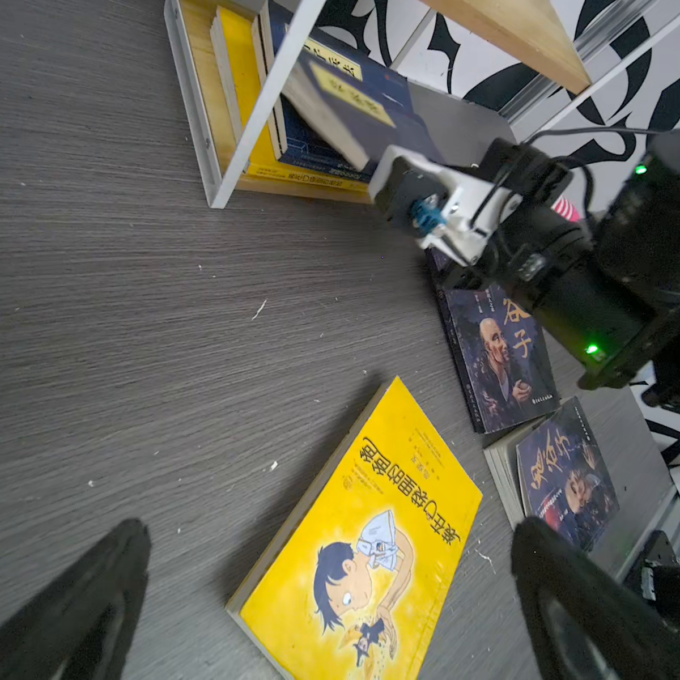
In the plane normal to the approach direction, the tool must move to align with the navy shelved book @ (301,149) by 1.9 cm to the left and 6.8 cm up.
Lining the jaws up with the yellow cartoon book @ (339,598) requires a translation of 0.9 cm to the right and 18.6 cm down.
Moving straight along its axis, the tool tip reaches the level of the yellow cartoon book @ (339,598) after 9.3 cm.
Depth-wise, along the approach, the navy shelved book @ (301,149) lies in front of the fingers by 28.2 cm.
